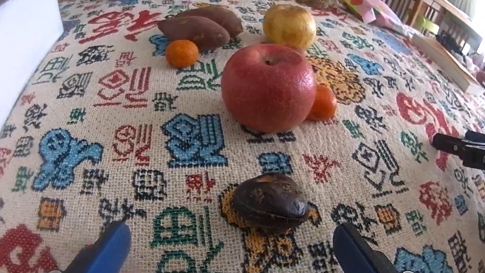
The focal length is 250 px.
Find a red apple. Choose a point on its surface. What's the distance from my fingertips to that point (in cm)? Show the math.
Where the fingertips would meet: at (230, 217), depth ≈ 13.1 cm
Red apple: at (268, 82), depth ≈ 14.4 cm
Forward = object depth − fingertip depth = 14.4 − 13.1 = 1.3 cm
Right of the fingertips ≈ 2.3 cm
Down from the fingertips ≈ -7.7 cm
Straight-line distance = √(forward² + right² + down²) = √(1.3² + 2.3² + (-7.7)²) = 8.1 cm
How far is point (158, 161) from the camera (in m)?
0.157
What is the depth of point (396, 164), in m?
0.179
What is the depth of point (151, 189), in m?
0.144
